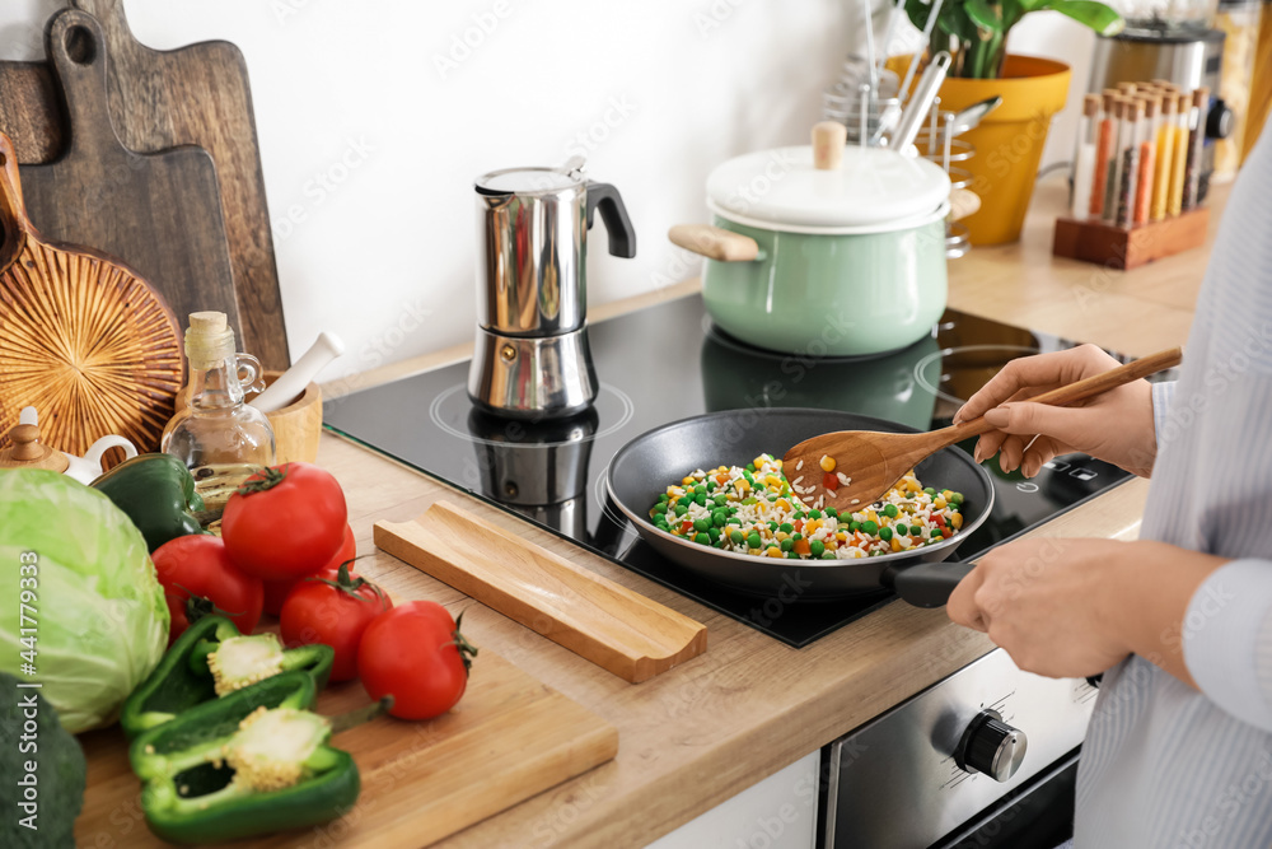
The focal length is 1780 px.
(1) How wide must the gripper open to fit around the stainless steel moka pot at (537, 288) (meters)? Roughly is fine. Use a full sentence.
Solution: In reality, the stainless steel moka pot at (537, 288) is 0.12 m wide.
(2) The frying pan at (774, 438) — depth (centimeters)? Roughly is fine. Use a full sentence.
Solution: In camera coordinates, the frying pan at (774, 438) has a depth of 130 cm.
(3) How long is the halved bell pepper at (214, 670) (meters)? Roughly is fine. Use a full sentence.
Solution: The longest visible dimension of the halved bell pepper at (214, 670) is 0.11 m.
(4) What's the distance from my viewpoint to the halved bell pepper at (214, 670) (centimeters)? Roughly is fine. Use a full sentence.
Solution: The halved bell pepper at (214, 670) is at a depth of 97 cm.
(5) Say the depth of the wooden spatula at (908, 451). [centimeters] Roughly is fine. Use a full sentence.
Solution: The distance between the lens and the wooden spatula at (908, 451) is 120 cm.
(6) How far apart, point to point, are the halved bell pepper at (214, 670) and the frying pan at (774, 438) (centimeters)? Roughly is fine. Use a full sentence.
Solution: Measured in 3D, the distance from the halved bell pepper at (214, 670) to the frying pan at (774, 438) is 48 cm.
